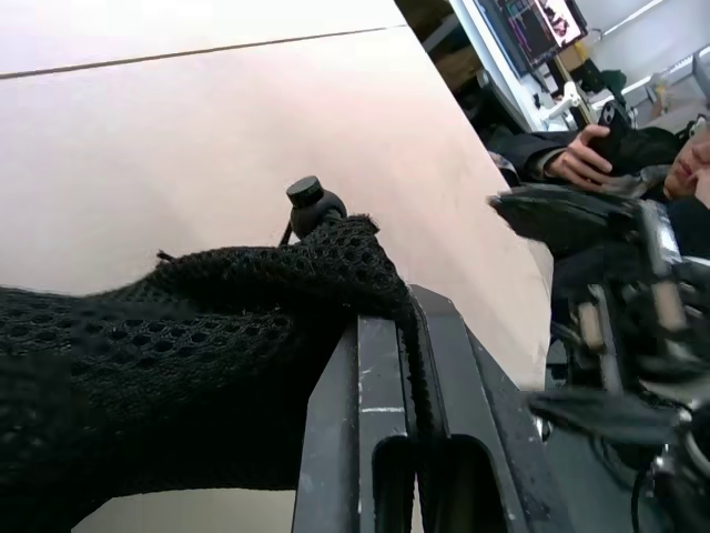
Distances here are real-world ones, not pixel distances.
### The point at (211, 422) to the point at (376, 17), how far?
0.489 m.

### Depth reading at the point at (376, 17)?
0.463 m.

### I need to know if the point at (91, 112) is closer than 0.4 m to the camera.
Yes.

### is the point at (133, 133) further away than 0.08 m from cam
Yes.

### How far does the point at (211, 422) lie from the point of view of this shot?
0.079 m.

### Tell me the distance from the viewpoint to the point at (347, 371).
0.066 m.

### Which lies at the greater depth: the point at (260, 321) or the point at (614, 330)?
The point at (614, 330).

